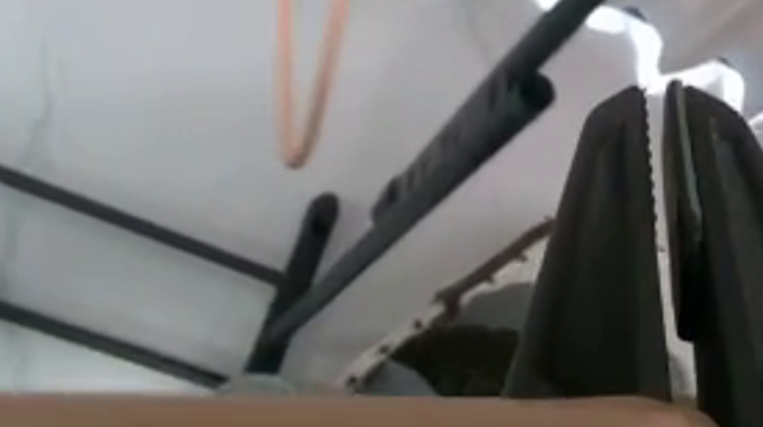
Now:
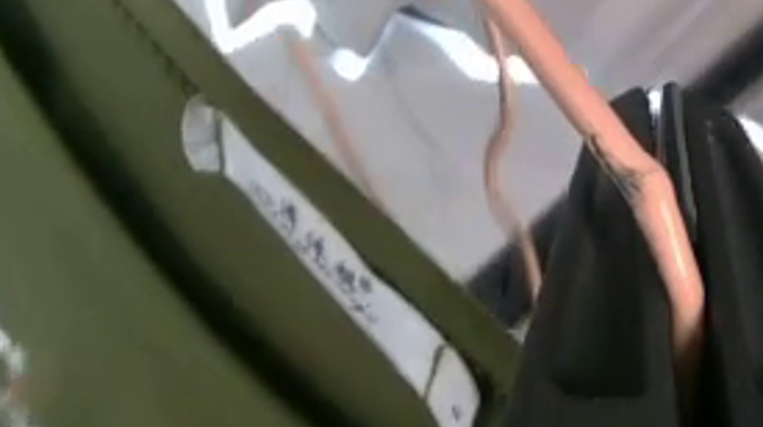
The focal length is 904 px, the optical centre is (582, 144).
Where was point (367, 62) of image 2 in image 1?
out of view
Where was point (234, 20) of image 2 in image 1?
out of view
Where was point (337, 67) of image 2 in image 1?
out of view
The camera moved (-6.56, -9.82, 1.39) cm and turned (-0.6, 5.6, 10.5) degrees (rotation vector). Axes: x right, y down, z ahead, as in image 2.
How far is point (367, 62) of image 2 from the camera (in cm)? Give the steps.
Match in image 1: out of view, so can't triangulate
Depth ≈ 140.7 cm
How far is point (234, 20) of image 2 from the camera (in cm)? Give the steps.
Match in image 1: out of view, so can't triangulate
Depth ≈ 131.2 cm
